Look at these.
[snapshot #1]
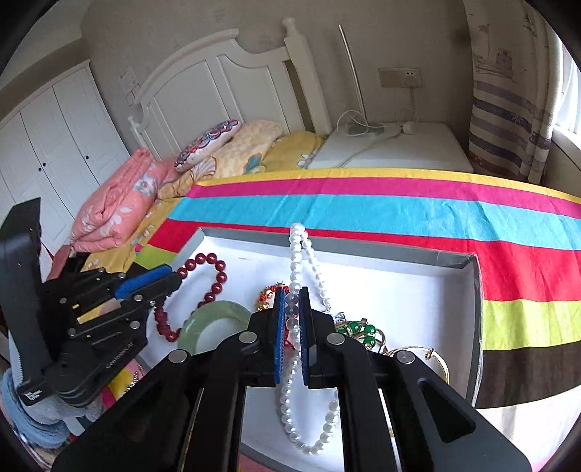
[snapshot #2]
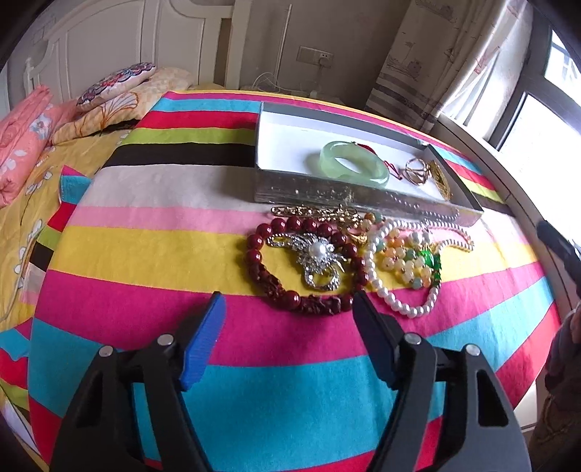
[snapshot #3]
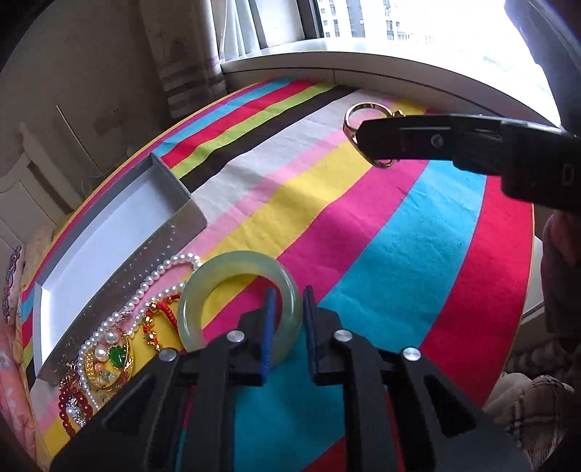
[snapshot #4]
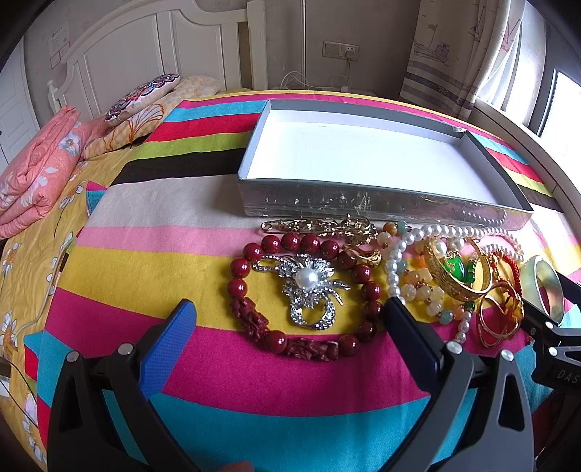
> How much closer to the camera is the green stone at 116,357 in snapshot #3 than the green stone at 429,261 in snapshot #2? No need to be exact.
6 cm
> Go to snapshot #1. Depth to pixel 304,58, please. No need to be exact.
About 69 cm
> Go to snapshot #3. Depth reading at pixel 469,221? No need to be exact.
About 13 cm
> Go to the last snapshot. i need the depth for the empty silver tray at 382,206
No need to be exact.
About 14 cm
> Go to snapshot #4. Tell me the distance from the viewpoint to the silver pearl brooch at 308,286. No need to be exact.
About 11 cm
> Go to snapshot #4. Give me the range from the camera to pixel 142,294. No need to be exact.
About 12 cm
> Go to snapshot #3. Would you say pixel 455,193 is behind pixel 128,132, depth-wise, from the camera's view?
No
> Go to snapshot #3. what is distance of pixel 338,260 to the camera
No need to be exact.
About 14 cm
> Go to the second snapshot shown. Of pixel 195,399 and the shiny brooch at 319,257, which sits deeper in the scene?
The shiny brooch at 319,257
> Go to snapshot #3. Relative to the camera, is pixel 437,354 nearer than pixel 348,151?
Yes
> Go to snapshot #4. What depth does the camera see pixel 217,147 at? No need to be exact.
About 22 cm
